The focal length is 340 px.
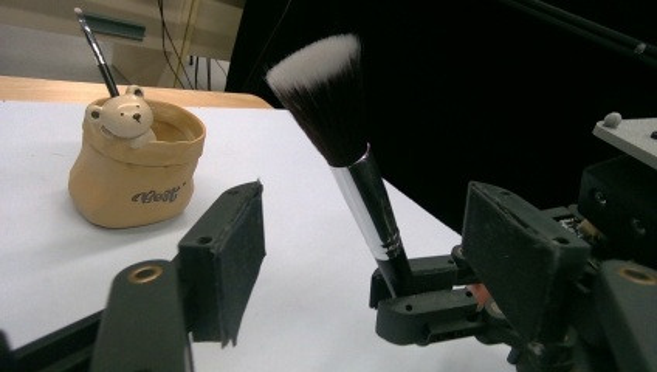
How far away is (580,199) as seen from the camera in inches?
6.15

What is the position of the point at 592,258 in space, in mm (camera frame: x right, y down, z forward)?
(120, 33, 152)

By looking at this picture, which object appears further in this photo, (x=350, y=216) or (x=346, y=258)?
(x=350, y=216)

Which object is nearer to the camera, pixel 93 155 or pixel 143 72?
pixel 93 155

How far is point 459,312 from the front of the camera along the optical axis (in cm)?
13.6

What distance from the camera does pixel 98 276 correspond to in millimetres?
212

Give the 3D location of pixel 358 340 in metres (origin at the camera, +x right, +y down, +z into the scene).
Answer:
(0.023, 0.118, 0.256)

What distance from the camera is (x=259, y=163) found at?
0.411m

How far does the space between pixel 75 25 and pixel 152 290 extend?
1.547m

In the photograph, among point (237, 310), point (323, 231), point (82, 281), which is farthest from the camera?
point (323, 231)

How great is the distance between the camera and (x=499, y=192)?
3.73 inches

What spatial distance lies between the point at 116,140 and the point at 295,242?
16.9 centimetres

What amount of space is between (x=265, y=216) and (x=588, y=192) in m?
0.257

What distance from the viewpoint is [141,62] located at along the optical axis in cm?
166.0

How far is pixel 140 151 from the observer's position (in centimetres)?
21.8

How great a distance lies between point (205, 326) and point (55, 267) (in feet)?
0.640

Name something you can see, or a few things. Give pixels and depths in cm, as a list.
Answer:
- makeup brush (341, 123): 8.6 cm

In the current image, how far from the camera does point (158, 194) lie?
24.5 centimetres
